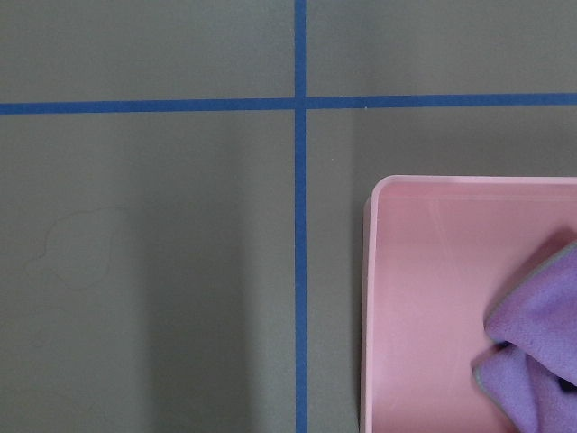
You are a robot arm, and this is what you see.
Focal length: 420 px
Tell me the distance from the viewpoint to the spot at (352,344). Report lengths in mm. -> About 363 millimeters
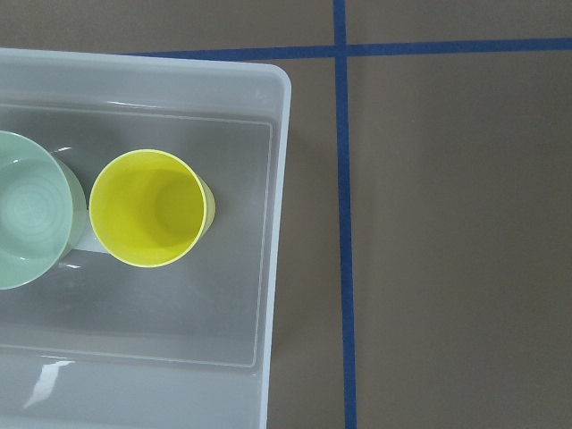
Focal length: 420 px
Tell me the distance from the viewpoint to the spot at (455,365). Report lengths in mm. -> About 351 millimeters
